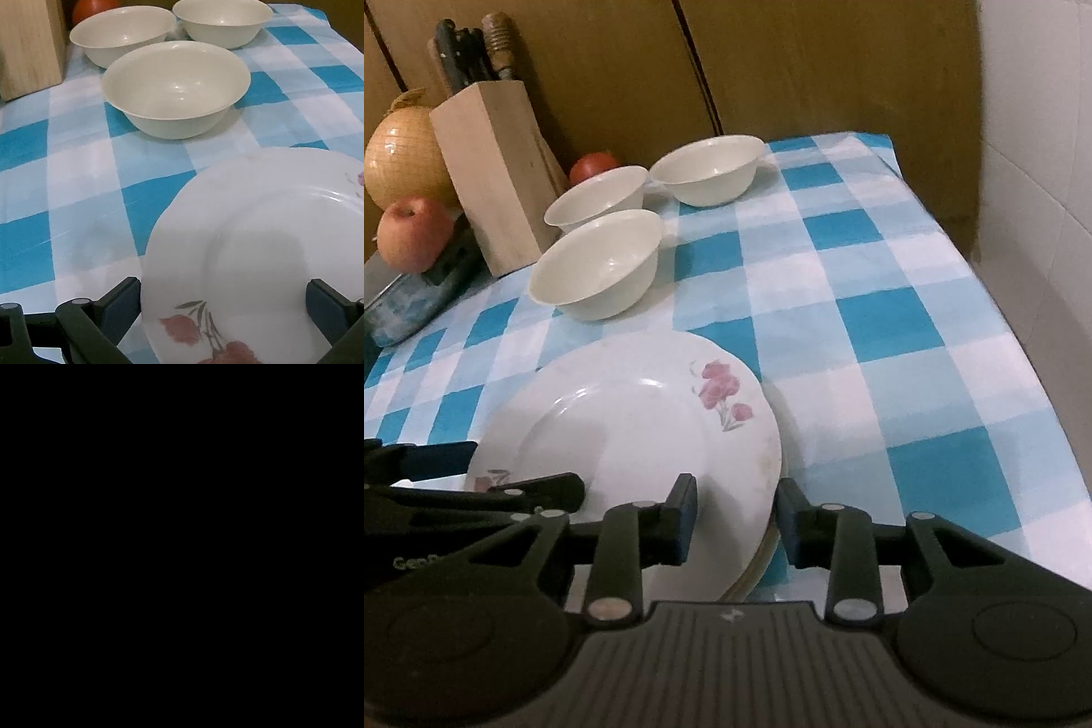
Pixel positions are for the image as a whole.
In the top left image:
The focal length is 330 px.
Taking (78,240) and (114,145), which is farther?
(114,145)

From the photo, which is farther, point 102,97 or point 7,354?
point 102,97

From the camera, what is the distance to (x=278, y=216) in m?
0.170

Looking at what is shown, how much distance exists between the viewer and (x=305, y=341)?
0.131 m

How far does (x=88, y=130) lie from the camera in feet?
0.905

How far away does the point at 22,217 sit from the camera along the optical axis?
220 millimetres

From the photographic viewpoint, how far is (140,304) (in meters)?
0.137

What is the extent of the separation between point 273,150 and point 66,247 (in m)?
0.144

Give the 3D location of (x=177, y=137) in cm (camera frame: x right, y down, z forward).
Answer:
(-0.4, -3.4, 24.4)

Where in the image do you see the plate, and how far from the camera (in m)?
(294, 227), 0.166 m

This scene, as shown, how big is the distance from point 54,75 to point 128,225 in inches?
8.09

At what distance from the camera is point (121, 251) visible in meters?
0.199

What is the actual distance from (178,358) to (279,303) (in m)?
0.055

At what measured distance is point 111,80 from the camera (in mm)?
252

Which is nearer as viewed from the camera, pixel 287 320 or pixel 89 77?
pixel 287 320

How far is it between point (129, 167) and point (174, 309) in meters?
0.131

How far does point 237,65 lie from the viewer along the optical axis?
257 millimetres

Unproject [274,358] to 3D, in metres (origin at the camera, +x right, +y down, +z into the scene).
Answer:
(0.039, 0.079, 0.128)
